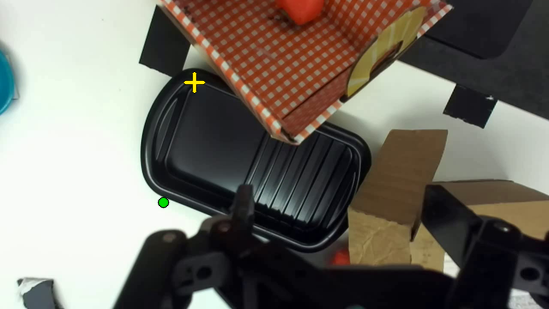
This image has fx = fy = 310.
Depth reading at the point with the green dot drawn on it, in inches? Somewhere near 15.6 in.
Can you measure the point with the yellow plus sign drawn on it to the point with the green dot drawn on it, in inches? ~6.2 in
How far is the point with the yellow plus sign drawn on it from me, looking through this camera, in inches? 13.4 in, roughly.
